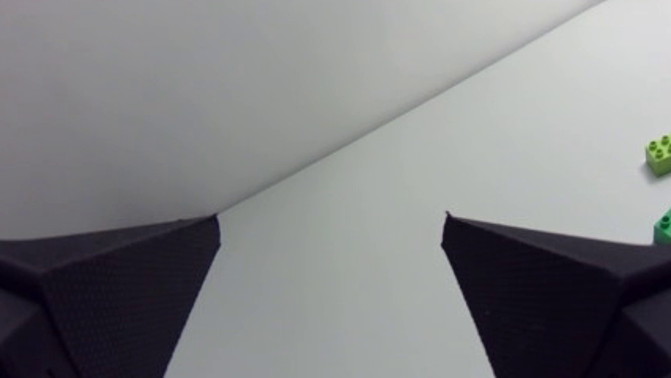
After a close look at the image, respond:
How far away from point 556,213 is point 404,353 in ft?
0.625

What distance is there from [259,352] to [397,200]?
266 mm

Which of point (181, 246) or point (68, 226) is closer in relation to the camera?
point (181, 246)

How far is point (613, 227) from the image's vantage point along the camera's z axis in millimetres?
239

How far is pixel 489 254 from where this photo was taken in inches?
3.44

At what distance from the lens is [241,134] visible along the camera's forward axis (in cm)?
77.1

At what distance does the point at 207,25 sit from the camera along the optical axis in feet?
2.175

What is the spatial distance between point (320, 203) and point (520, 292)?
53.7cm

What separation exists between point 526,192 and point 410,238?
14.1 centimetres

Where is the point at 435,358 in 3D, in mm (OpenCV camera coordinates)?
(78, 136, 253)

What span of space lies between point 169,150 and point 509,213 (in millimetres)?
722

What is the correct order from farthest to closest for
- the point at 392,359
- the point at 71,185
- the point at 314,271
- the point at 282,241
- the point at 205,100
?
the point at 71,185 > the point at 205,100 > the point at 282,241 > the point at 314,271 > the point at 392,359

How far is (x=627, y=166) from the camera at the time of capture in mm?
274

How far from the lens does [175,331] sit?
8.4cm

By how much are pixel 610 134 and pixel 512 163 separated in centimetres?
13.2

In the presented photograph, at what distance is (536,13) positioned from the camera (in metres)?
0.697

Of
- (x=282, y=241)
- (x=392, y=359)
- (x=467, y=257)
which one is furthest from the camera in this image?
(x=282, y=241)

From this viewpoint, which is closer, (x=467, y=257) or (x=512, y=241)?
(x=512, y=241)

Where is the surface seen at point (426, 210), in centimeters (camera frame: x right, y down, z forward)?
(11.1, 2.8, 43.1)

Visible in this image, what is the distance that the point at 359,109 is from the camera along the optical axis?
2.519 feet

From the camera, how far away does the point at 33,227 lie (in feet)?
2.752

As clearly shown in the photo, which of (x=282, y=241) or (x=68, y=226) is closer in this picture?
(x=282, y=241)

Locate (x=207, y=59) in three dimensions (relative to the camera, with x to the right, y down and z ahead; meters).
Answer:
(-0.276, -0.271, 0.693)
